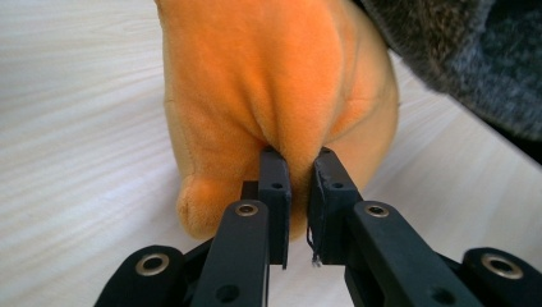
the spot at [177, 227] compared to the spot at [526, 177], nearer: the spot at [177, 227]
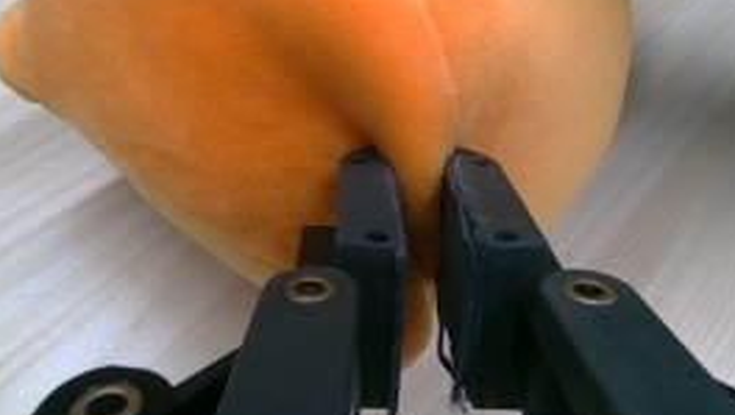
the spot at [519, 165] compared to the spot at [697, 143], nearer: the spot at [519, 165]
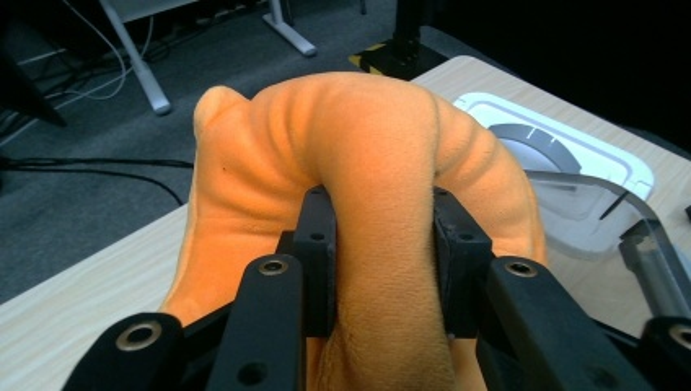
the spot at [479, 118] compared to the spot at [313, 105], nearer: the spot at [313, 105]
